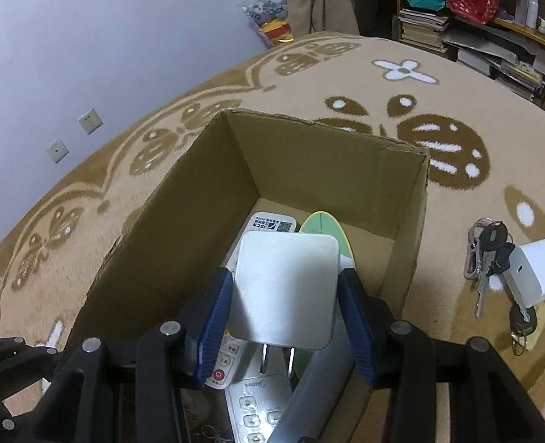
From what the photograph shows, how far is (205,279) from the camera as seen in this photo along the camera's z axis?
22.5 centimetres

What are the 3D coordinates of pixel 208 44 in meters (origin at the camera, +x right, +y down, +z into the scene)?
(-0.292, -0.776, 1.014)

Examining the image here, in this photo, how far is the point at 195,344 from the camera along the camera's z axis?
0.239 feet

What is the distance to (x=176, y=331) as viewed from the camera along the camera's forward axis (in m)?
0.07

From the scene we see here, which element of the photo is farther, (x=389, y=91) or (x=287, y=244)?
(x=389, y=91)

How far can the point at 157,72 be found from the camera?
3.212 ft

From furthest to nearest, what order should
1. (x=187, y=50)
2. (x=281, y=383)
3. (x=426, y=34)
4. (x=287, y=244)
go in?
(x=187, y=50), (x=426, y=34), (x=281, y=383), (x=287, y=244)

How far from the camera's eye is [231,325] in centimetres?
11.2

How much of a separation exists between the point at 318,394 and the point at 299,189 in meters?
0.15

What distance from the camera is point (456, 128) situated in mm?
259

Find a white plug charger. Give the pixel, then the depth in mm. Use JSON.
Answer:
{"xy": [286, 283], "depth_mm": 112}

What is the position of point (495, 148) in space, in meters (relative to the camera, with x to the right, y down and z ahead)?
(0.257, -0.080, 0.233)

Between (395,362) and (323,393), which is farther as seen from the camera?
(323,393)

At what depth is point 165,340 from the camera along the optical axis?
71mm

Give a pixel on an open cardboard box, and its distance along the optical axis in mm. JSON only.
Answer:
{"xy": [197, 194], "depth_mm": 186}

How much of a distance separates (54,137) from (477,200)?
4.399 feet

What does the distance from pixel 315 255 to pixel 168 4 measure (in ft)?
3.96

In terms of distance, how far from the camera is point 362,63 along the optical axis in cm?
38.0

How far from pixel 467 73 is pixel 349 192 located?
37.1cm
